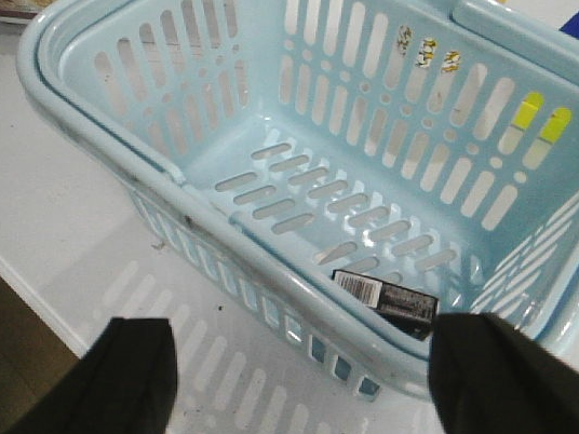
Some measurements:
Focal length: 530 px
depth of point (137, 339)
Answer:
10.2 cm
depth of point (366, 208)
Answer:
45.7 cm
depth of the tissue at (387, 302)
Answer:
34.9 cm
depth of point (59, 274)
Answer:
41.9 cm
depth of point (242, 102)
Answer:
47.8 cm
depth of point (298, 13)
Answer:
40.8 cm
